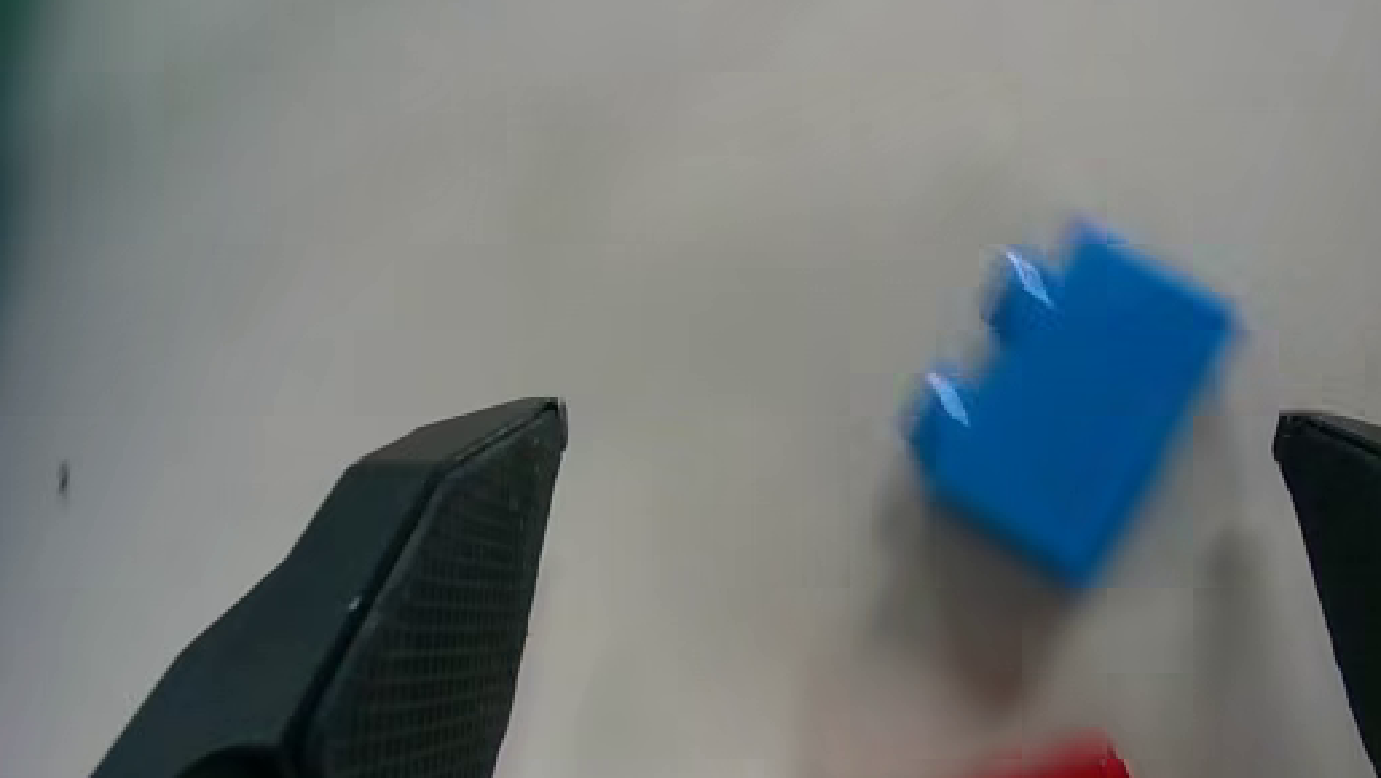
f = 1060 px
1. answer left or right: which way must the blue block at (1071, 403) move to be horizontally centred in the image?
Left
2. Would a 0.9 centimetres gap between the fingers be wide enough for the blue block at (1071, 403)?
No
